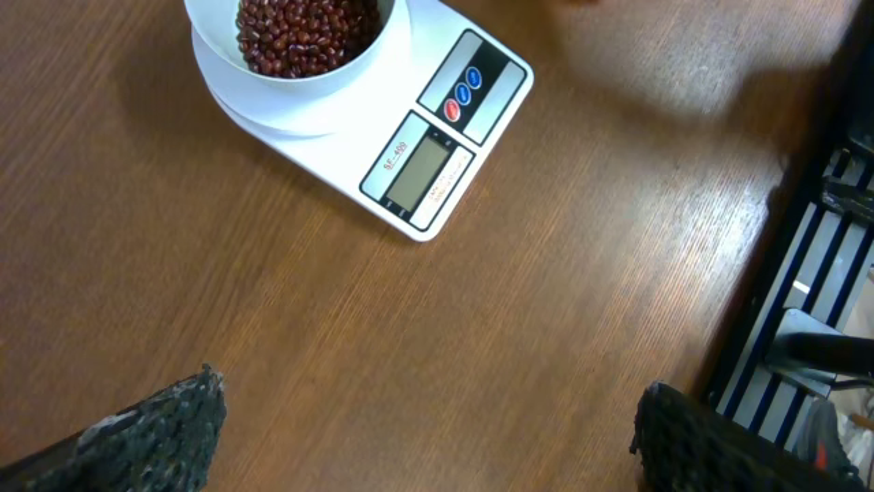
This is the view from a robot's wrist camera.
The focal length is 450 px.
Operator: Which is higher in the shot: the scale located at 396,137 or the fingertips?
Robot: The scale located at 396,137 is higher in the shot.
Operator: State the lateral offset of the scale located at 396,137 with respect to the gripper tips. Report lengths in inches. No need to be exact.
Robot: 1 in to the left, more or less.
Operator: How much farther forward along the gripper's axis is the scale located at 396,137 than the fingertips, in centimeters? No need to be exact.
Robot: 24 cm in the pointing direction.
